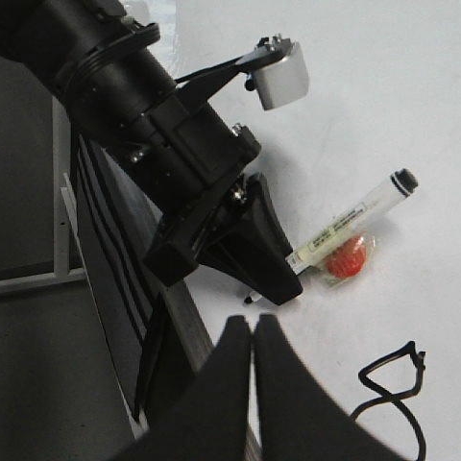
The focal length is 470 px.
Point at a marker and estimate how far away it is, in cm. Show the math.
Pixel: (398, 187)
Edges: (291, 267), (413, 175)
Size in the image = √((413 - 291)² + (267 - 175)²) = 153 px
Real size ≈ 9.2 cm
Depth = focal length × real size / size in the image = 470 × 9.2 / 153 = 28.3 cm
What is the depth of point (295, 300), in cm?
30.8
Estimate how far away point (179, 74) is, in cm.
47.0
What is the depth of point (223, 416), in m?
0.073
